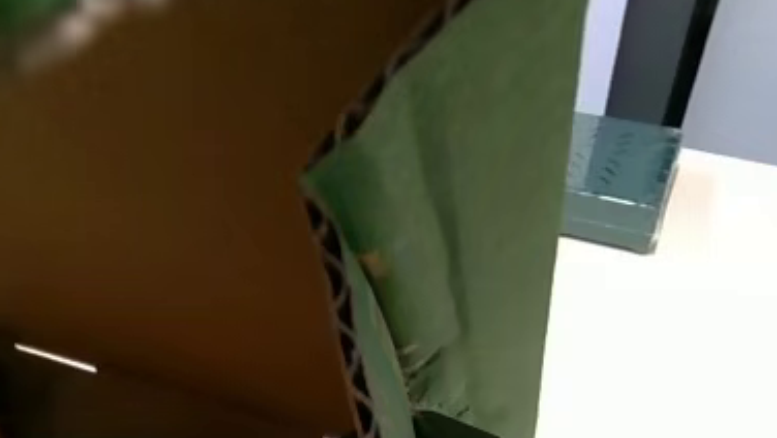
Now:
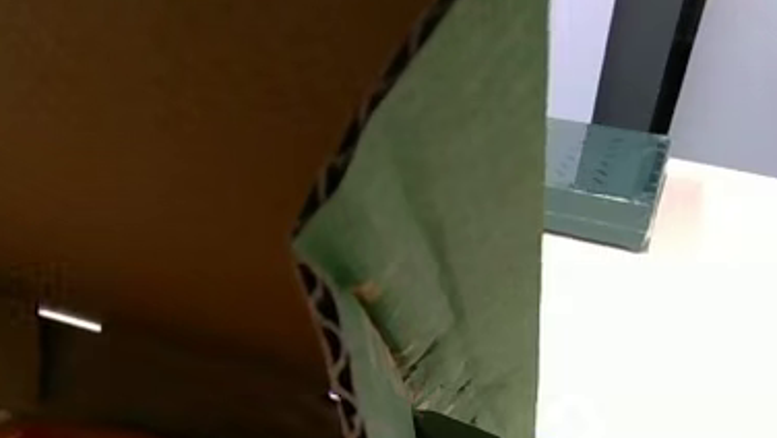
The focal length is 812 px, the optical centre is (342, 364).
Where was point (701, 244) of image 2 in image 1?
[709, 245]
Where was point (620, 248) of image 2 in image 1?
[628, 251]
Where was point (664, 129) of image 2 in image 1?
[677, 121]
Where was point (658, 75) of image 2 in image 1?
[672, 62]
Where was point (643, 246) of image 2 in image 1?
[650, 249]
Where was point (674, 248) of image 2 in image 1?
[683, 250]
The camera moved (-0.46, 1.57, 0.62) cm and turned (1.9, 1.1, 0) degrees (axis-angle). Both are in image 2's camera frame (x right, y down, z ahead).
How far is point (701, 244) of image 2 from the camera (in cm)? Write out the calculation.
In image 1: (709, 245)
Lens distortion: small
Without the rotation = (709, 245) rotated by (-1.9, -1.1, 0) degrees = (689, 273)
Disparity in y = 273 - 244 = 29 px
Pixels from centre = 273 - 364 = -91 px
Depth = (focal length × move down - pixels from centre × move ahead) / disparity = (812 × 1.57 - (-91) × 0.62) / 29 = (1274.84 - (-56.42)) / 29 = 1331.26 / 29 = 45.9 cm
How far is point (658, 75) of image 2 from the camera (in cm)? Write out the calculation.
In image 1: (672, 62)
Lens distortion: small
Without the rotation = (672, 62) rotated by (-1.9, -1.1, 0) degrees = (650, 94)
Disparity in y = 94 - 75 = 19 px
Pixels from centre = 94 - 364 = -270 px
Depth = (focal length × move down - pixels from centre × move ahead) / disparity = (812 × 1.57 - (-270) × 0.62) / 19 = (1274.84 - (-167.4)) / 19 = 1442.24 / 19 = 75.9 cm
